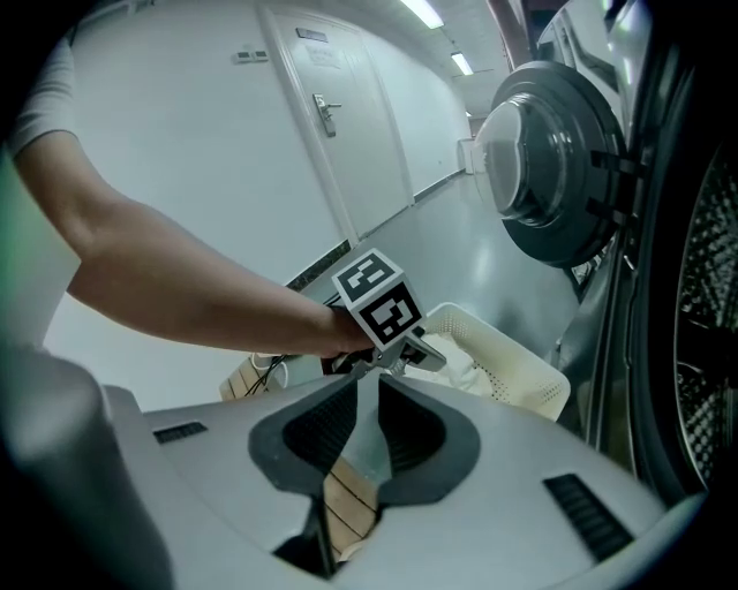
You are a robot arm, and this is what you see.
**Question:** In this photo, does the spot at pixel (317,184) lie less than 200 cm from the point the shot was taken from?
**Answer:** yes

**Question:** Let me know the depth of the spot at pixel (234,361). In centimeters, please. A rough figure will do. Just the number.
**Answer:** 81

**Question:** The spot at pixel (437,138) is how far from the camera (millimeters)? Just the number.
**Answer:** 2159

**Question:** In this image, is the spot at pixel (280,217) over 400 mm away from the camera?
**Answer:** yes

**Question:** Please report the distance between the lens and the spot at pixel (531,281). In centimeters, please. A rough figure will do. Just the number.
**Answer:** 59

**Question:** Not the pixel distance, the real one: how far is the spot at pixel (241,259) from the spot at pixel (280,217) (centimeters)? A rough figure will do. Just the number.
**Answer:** 32

